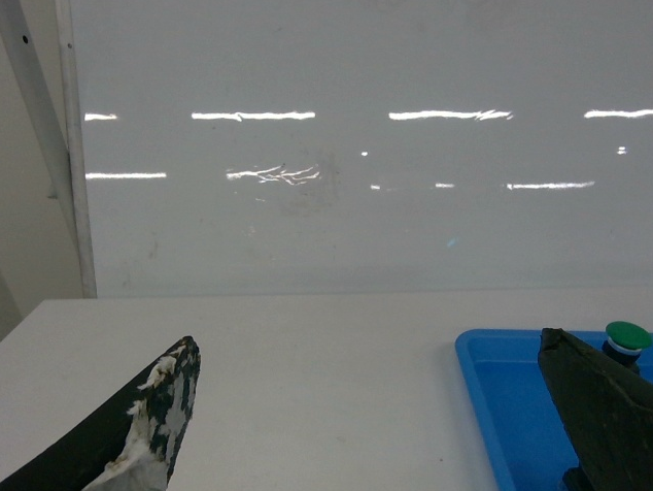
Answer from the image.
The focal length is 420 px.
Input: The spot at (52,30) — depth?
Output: 58.4 centimeters
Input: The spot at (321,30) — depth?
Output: 55.8 centimeters
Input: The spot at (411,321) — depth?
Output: 55.1 centimeters
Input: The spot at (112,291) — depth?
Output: 63.8 centimeters
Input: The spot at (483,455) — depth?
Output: 37.2 centimeters
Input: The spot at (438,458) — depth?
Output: 37.2 centimeters
